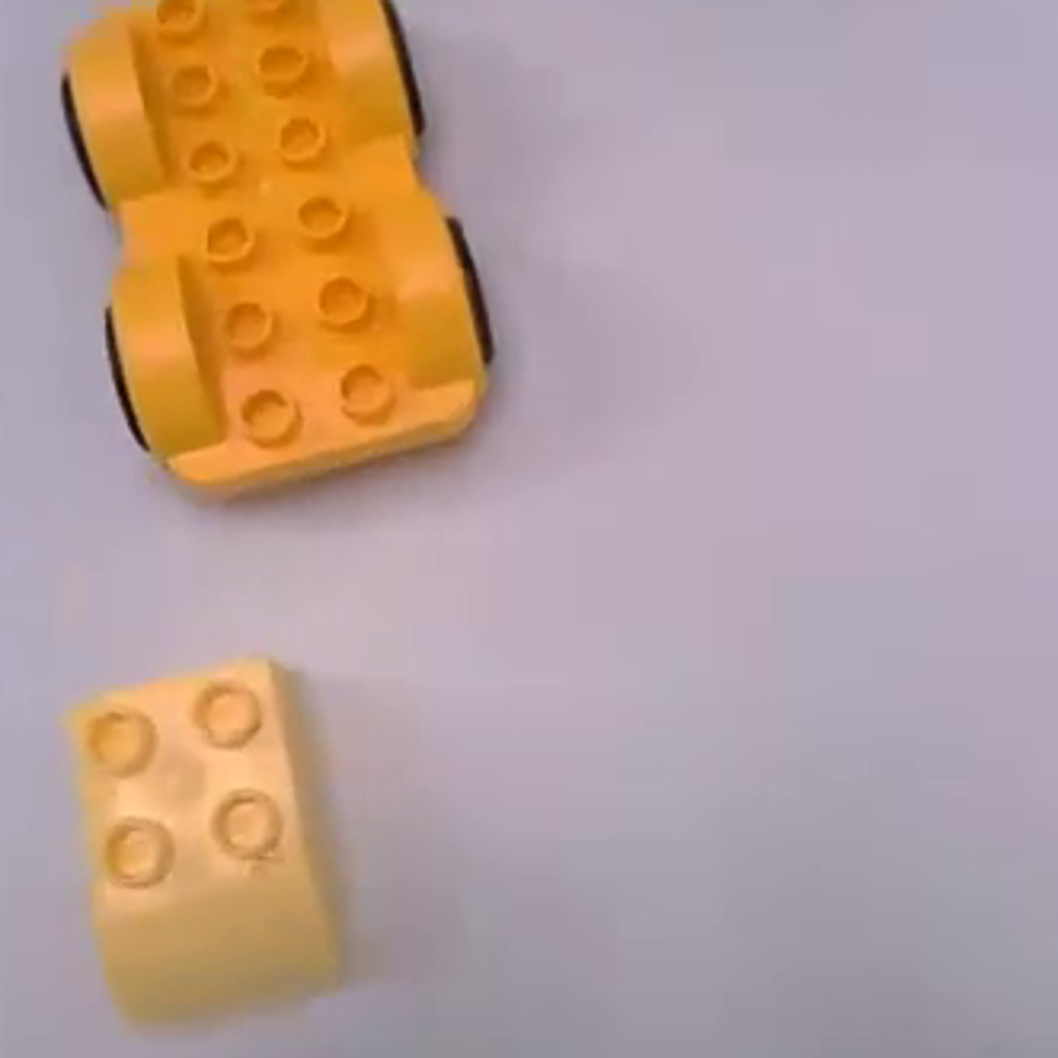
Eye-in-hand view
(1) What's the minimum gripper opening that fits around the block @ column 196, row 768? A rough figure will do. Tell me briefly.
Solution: It measures about 0.03 m.
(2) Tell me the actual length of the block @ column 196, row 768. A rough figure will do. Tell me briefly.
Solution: 0.05 m or so.
